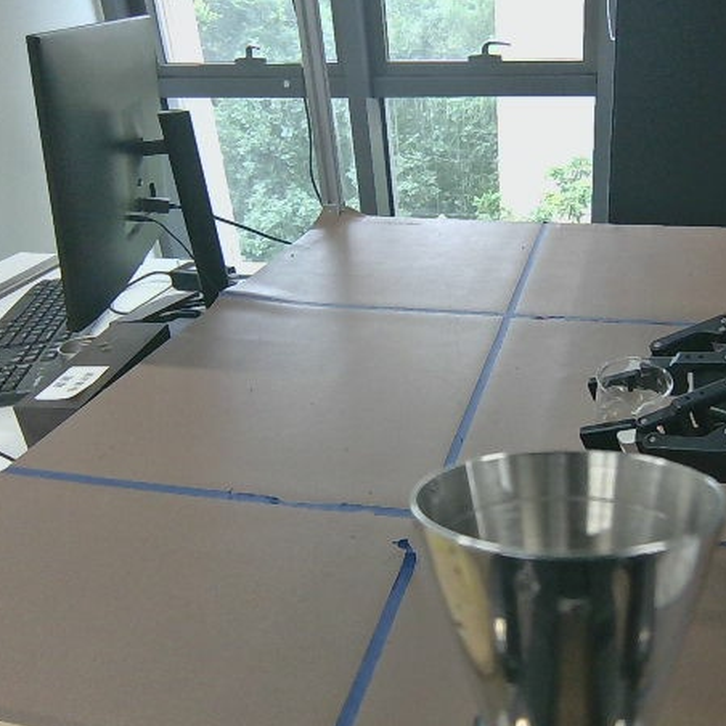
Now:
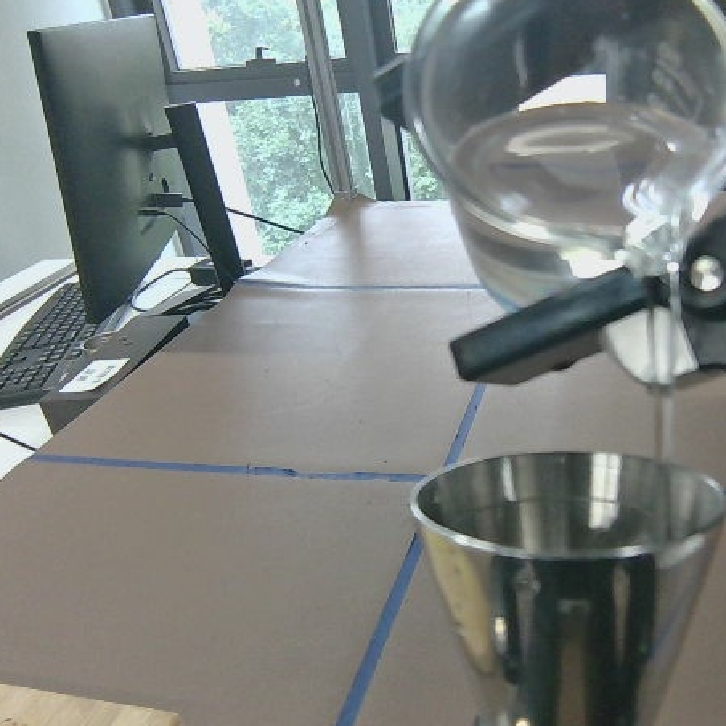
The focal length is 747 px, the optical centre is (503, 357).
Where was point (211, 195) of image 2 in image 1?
[200, 203]
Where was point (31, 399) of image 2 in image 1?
[3, 401]
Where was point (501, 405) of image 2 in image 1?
[488, 438]
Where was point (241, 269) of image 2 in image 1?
[226, 279]
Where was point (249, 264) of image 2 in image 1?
[233, 271]
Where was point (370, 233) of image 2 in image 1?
[358, 249]
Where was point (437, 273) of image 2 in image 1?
[425, 296]
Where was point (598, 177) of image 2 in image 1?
moved
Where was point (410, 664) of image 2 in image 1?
[393, 710]
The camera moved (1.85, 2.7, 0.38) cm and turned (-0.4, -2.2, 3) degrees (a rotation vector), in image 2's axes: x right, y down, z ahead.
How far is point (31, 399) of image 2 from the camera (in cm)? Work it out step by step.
In image 1: (3, 401)
Lens distortion: small
Without the rotation = (3, 401) rotated by (0.4, 2.2, -3) degrees = (46, 419)
Parallax in y = 419 - 399 = 20 px
Pixels from centre = 419 - 357 = 62 px
Depth = (focal length * move down - pixels from centre * move ahead) / parallax = (747 * 2.7 - 62 * 0.38) / 20 = (2016.9 - 23.56) / 20 = 1993.34 / 20 = 99.7 cm
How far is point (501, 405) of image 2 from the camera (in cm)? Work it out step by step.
In image 1: (488, 438)
Lens distortion: small
Without the rotation = (488, 438) rotated by (0.4, 2.2, -3) degrees = (521, 433)
Parallax in y = 433 - 405 = 28 px
Pixels from centre = 433 - 357 = 76 px
Depth = (focal length * move down - pixels from centre * move ahead) / parallax = (747 * 2.7 - 76 * 0.38) / 28 = (2016.9 - 28.88) / 28 = 1988.02 / 28 = 71.0 cm
